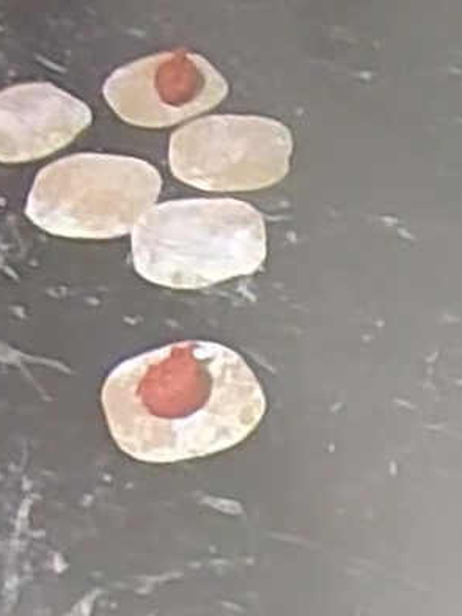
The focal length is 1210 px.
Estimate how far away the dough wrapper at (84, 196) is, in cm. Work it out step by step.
Opposite edges: (29, 189), (157, 202)
Physical span ≈ 8.5 cm
Span in pixels = √((157 - 29)² + (202 - 189)²) = 129 px
Depth = focal length × physical span / span in pixels = 1210 × 8.5 / 129 = 79.7 cm
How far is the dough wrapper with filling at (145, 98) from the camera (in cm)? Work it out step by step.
Opposite edges: (112, 111), (214, 66)
Physical span ≈ 8.1 cm
Span in pixels = √((214 - 112)² + (111 - 66)²) = 111 px
Depth = focal length × physical span / span in pixels = 1210 × 8.1 / 111 = 88.3 cm
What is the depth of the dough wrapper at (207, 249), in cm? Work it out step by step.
Opposite edges: (130, 245), (267, 245)
Physical span ≈ 8.7 cm
Span in pixels = 267 - 130 = 137 px
Depth = focal length × physical span / span in pixels = 1210 × 8.7 / 137 = 76.8 cm
